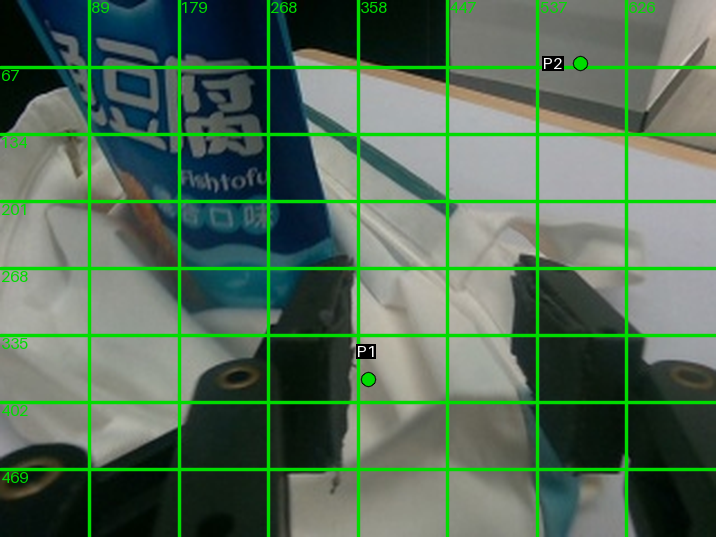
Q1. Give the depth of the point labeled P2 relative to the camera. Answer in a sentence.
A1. The range from the camera to the point labeled P2 is 159 cm.

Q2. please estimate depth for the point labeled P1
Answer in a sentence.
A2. Measured from the camera, the point labeled P1 is 22 cm away.

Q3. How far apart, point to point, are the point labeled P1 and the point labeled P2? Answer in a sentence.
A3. Taking depth into account, the point labeled P1 and the point labeled P2 are 173 cm apart.

